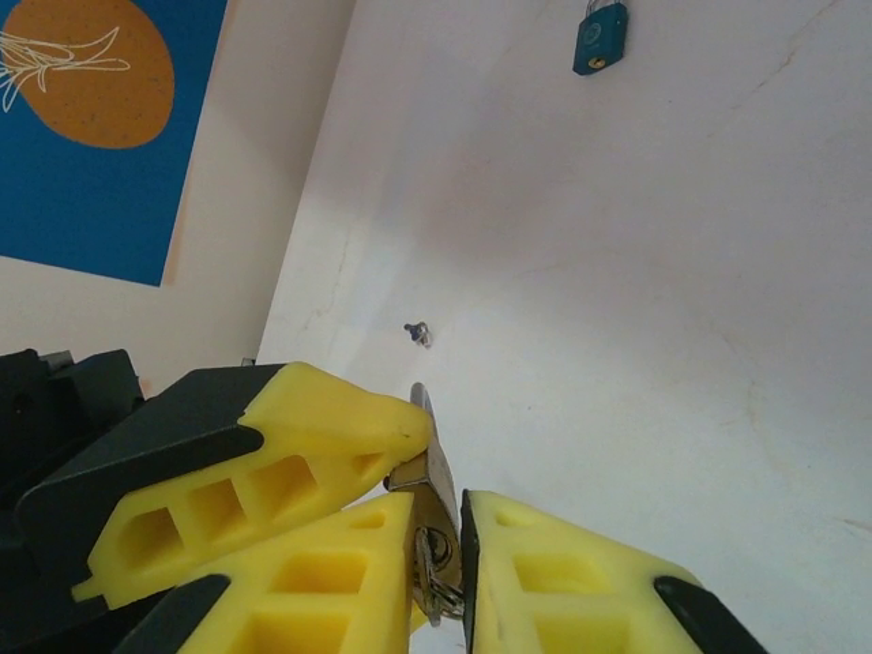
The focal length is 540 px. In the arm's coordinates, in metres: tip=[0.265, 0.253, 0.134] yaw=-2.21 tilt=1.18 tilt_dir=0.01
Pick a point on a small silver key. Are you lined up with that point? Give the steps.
Small silver key: pixel (433, 497)
Going straight down, the gripper lands at: (781, 522)
Gap right in the image ≈ -0.005 m
Gap up in the image ≈ 0.004 m
Image right, in the arm's axes = (cos(yaw), sin(yaw)) = (cos(-2.21), sin(-2.21)) = (-0.597, -0.803)
Image up, in the arm's axes = (-sin(yaw), cos(yaw)) = (0.803, -0.597)
Move = gap right * image right + gap up * image up = -0.005 * (-0.597, -0.803) + 0.004 * (0.803, -0.597) = (0.006, 0.002) m
New position = tip + move = (0.265, 0.253) + (0.006, 0.002) = (0.271, 0.255) m
Distance to move = sqrt(0.006^2 + 0.002^2) = 0.006 m
Lined up (within 0.02 m)? 0.006 < 0.02, so yes
